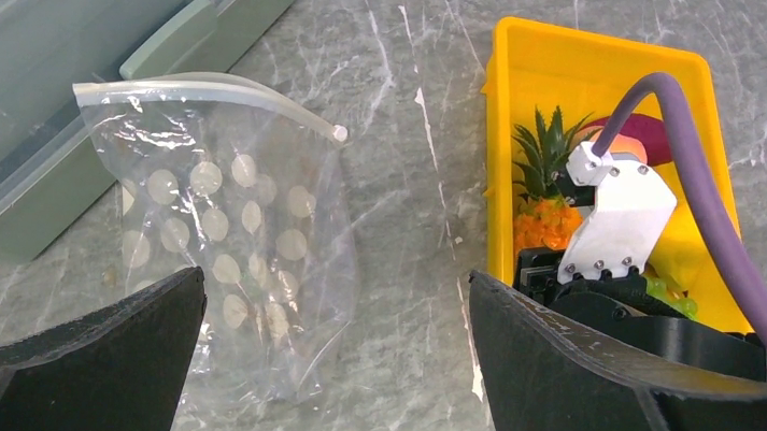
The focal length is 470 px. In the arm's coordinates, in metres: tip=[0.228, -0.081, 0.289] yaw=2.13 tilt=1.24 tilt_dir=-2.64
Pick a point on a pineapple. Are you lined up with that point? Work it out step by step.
Pineapple: at (547, 221)
Where the gripper would land if it went straight down: (291, 349)
Offset right in the image ≈ 0.205 m
Offset up in the image ≈ 0.103 m
Image right, in the arm's axes = (cos(yaw), sin(yaw)) = (cos(2.13), sin(2.13)) = (-0.531, 0.848)
Image up, in the arm's axes = (-sin(yaw), cos(yaw)) = (-0.848, -0.531)
Move = offset right × image right + offset up × image up = 0.205 × (-0.531, 0.848) + 0.103 × (-0.848, -0.531) = (-0.196, 0.119) m
Goal = tip + move = (0.228, -0.081) + (-0.196, 0.119) = (0.032, 0.038) m
Distance to move = √((-0.196)² + 0.119²) = 0.229 m
Lined up (within 0.02 m)? 0.229 ≥ 0.02, so no
